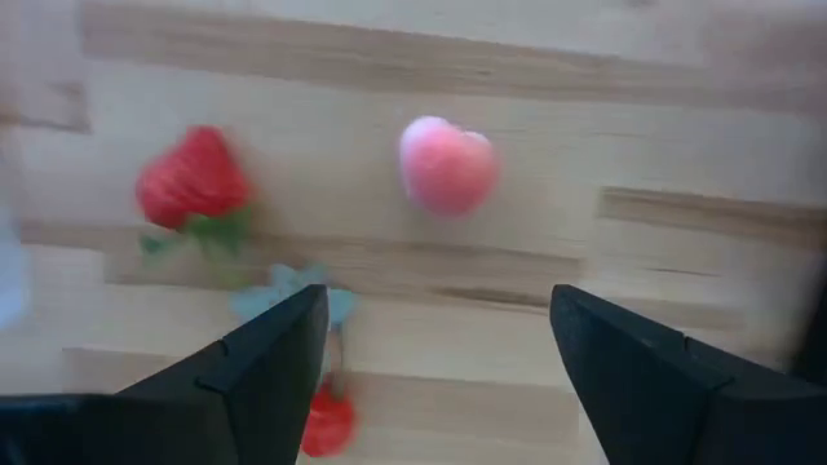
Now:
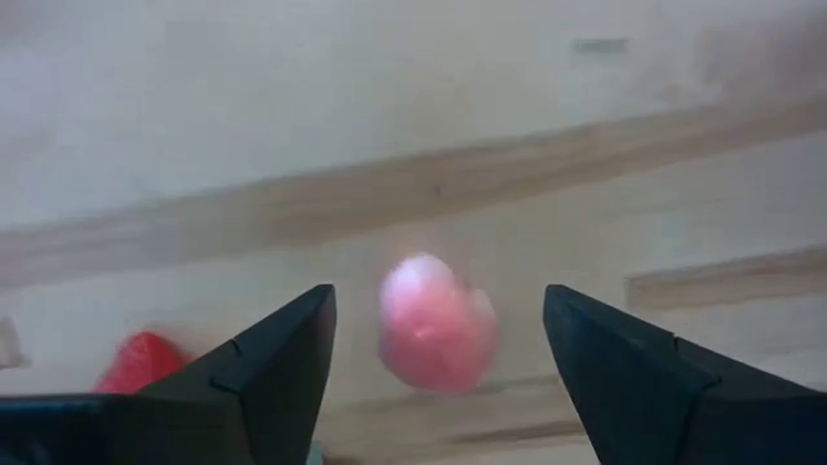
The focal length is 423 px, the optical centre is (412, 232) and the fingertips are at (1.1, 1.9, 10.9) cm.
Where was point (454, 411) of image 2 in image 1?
[443, 263]
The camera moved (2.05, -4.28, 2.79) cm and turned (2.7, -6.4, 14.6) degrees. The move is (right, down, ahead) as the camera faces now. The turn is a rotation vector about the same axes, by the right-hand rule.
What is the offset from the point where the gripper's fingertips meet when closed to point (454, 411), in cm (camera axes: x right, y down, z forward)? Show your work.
In image 1: (443, 263)
Lens distortion: small
Without the rotation = (443, 263) rotated by (-2.7, 6.4, -14.6) degrees = (500, 268)
Shift in y = 268 - 411 = -143 px
Pixels from centre = 268 - 232 = 36 px
Depth = (focal length · move down - pixels from centre · move ahead) / shift = (423 · (-4.28) - 36 · 2.79) / (-143) = (-1810.44 - 100.44) / (-143) = -1910.88 / (-143) = 13.4 cm
Right of the camera = (x - centre x) · depth / focal length = (454 - 412) · 13.4 / 423 = 1.3 cm
Down from the camera = (y - centre y) · depth / focal length = (411 - 232) · 13.4 / 423 = 5.7 cm
Offset = (right, down, depth) - fingertips = (1.3, 5.7, 13.4) - (1.1, 1.9, 10.9) = (0.2, 3.8, 2.5) cm
Is that point where the fingertips would close? no
